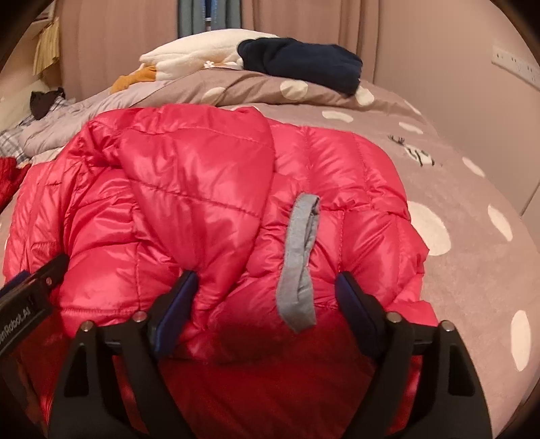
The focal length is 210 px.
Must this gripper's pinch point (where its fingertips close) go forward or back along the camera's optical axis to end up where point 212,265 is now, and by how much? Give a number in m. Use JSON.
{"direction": "back", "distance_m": 0.033}

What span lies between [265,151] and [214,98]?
0.34m

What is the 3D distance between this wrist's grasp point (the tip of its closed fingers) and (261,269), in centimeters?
3.6

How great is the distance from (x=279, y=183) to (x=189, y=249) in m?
0.06

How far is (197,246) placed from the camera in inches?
3.86

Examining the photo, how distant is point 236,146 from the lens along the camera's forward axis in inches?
4.52

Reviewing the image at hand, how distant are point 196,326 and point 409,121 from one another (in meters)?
0.58

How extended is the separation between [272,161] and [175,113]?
0.08 metres

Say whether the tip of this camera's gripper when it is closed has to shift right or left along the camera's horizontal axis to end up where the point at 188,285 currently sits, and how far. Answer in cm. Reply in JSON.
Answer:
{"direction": "left", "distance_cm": 3.9}

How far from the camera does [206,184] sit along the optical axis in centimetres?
9.9

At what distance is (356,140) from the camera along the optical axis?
0.15 m

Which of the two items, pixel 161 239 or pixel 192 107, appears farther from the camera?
pixel 192 107

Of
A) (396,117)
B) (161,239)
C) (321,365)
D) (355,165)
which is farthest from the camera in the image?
(396,117)

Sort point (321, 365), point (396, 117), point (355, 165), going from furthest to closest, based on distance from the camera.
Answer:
1. point (396, 117)
2. point (355, 165)
3. point (321, 365)

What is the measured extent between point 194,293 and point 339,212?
87mm

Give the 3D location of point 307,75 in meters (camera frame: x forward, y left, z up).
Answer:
(0.386, -0.086, 0.334)

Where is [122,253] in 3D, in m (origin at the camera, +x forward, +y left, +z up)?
(0.092, 0.082, -0.018)

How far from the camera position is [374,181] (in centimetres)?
12.2

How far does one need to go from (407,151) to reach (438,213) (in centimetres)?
13.8

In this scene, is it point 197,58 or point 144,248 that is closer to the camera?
point 144,248

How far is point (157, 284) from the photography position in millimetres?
93

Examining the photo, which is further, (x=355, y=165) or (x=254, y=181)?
(x=355, y=165)

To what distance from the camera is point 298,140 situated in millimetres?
146

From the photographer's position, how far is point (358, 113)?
15.29 inches

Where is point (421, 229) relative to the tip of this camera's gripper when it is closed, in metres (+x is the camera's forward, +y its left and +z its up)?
(0.020, -0.133, 0.030)

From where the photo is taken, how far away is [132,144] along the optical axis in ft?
0.34

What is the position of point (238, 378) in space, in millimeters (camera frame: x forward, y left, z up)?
(76, 15, -73)
